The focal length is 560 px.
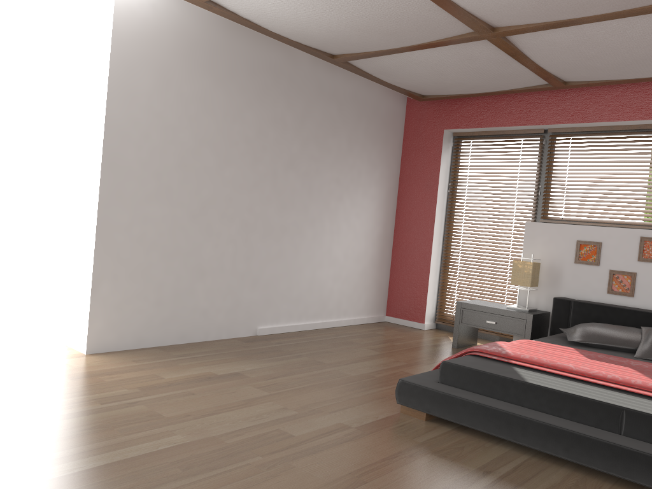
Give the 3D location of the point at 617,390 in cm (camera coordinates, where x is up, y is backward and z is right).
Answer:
(-73, -280, 145)

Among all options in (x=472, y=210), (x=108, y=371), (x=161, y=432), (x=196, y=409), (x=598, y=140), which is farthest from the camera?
(x=472, y=210)

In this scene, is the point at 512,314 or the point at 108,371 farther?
the point at 512,314

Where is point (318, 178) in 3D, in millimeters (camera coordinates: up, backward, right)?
(611, -5237, -68)

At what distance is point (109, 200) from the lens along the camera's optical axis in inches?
147

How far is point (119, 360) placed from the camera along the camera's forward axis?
144 inches

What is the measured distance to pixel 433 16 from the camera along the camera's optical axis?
3549mm

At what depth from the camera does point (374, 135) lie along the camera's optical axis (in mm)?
5813

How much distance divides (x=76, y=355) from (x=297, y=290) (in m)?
2.05

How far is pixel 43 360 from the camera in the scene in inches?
137

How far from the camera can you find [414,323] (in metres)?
6.00

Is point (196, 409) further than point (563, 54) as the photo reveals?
No

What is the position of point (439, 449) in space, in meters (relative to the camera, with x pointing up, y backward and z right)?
(-0.96, -2.63, 0.53)

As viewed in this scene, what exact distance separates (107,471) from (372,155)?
4314mm

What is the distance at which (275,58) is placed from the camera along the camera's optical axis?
4703 mm

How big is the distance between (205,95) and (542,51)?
2.45 m

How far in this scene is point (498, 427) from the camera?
2.72 m

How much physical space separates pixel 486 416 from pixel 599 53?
8.59ft

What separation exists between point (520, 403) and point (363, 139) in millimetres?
3469

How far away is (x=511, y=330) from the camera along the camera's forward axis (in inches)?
188

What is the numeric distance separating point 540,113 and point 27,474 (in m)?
4.86

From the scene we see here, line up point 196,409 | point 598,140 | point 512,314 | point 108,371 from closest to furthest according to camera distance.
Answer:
point 196,409 → point 108,371 → point 512,314 → point 598,140

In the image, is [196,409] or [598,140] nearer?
[196,409]
